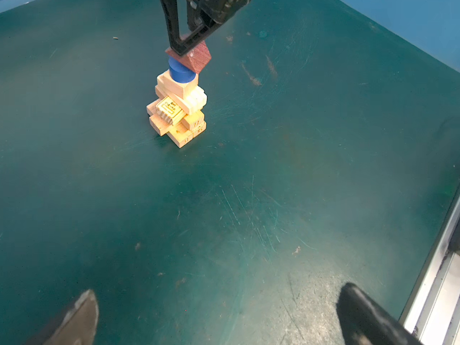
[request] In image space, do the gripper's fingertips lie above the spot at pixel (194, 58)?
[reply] No.
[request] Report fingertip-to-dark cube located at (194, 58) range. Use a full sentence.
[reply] Right now, the dark cube located at (194, 58) is 8.1 inches from the gripper tips.
